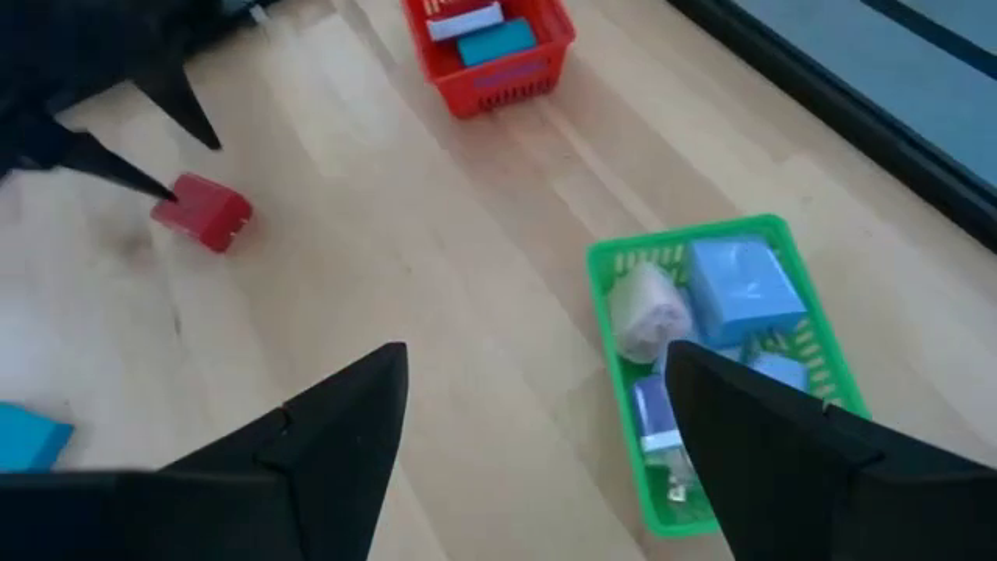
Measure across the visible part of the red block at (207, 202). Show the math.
Actual span ≈ 4.6 cm
Edges: (189, 236), (218, 183)
Apparent span = √((218 − 189)² + (236 − 183)²) = 60 px
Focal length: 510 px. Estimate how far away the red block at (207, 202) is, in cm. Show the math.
Depth = focal length × actual span / apparent span = 510 × 4.6 / 60 = 39.1 cm
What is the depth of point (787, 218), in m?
0.343
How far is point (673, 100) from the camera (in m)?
0.398
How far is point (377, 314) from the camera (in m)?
0.354
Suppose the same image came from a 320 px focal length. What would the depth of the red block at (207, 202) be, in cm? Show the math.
Depth = focal length × actual span / apparent span = 320 × 4.6 / 60 = 24.5 cm
